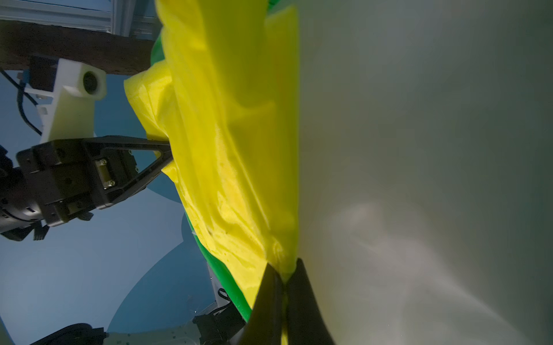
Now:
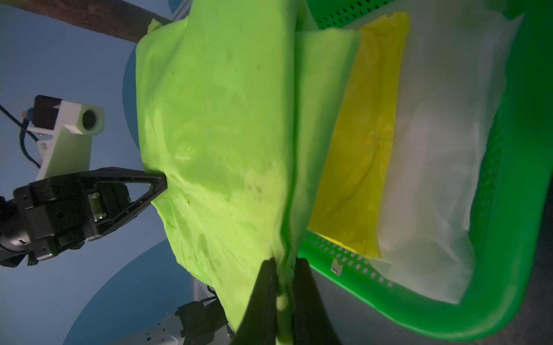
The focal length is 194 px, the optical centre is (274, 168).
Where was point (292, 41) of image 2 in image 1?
moved
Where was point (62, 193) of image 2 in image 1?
moved
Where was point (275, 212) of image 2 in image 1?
moved
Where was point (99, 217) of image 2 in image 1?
moved
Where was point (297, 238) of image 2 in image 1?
moved
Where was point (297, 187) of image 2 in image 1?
moved
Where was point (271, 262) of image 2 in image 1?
on the gripper
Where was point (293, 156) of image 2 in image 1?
moved
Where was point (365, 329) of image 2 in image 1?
out of view
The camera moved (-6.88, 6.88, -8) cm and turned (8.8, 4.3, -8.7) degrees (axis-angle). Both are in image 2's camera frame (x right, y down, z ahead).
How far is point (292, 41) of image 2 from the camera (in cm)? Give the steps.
In image 1: it moved, so can't triangulate
Depth ≈ 6.5 cm
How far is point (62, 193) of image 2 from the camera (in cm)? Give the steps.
In image 1: it moved, so can't triangulate
Depth ≈ 17.6 cm
